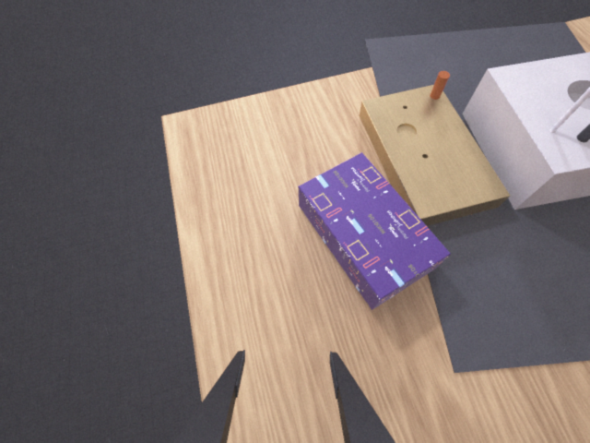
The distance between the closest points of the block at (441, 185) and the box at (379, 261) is 0.3 in.
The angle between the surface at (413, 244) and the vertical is 90°.
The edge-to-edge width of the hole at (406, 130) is 0.8 in.
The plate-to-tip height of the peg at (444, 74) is 1.1 in.
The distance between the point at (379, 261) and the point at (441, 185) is 4.2 in.
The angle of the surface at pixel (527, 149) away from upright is 0°.
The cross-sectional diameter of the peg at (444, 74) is 0.4 in.
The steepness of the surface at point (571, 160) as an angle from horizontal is 0°.
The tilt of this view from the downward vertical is 26°.
